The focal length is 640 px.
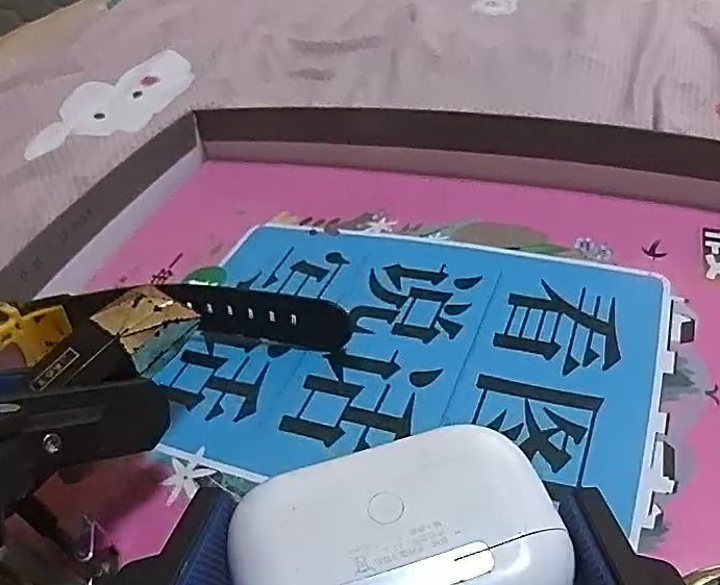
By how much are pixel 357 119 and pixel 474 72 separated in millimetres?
124

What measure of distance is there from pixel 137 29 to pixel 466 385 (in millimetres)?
491

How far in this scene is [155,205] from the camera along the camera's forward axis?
0.297 meters

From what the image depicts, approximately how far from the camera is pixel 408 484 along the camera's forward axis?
0.107 meters

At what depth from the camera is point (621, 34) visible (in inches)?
15.00

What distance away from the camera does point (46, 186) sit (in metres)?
0.344

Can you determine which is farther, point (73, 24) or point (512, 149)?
point (73, 24)

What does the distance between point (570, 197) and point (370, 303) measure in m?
0.097

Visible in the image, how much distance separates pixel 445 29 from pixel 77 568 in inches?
15.80

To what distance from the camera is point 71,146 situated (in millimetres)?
377

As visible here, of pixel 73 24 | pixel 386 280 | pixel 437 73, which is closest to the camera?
pixel 386 280

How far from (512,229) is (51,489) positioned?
0.615ft

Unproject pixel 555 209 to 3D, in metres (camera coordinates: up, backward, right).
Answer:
(0.033, -0.246, 0.077)

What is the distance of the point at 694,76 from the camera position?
1.096ft

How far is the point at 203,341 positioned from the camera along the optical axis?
0.220 meters

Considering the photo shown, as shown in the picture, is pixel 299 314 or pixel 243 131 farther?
pixel 243 131

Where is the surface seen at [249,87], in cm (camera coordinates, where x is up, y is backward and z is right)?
(13.5, -40.7, -7.4)

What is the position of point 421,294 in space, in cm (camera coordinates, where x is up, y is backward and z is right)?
(-0.1, -21.9, 2.1)

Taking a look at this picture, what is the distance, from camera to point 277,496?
10.9cm

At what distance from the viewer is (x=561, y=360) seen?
186 millimetres

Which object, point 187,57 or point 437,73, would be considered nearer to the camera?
point 437,73

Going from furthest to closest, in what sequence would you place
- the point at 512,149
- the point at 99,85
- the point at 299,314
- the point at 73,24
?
the point at 73,24 > the point at 99,85 > the point at 512,149 > the point at 299,314

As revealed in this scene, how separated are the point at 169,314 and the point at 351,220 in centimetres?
11.0
